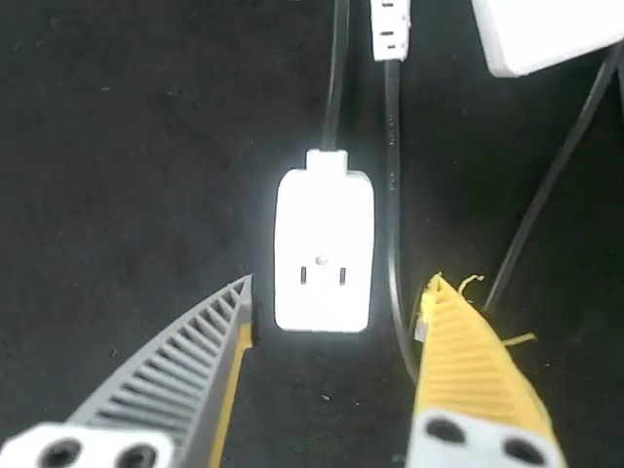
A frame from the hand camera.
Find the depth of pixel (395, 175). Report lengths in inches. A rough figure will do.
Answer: About 5 in.
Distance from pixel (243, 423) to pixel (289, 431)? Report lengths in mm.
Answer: About 18 mm.
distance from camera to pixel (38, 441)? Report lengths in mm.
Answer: About 69 mm.
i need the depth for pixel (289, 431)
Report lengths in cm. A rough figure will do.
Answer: About 17 cm.
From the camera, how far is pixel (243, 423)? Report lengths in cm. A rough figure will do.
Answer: About 17 cm.
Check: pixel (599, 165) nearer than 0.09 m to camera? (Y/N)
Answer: N.
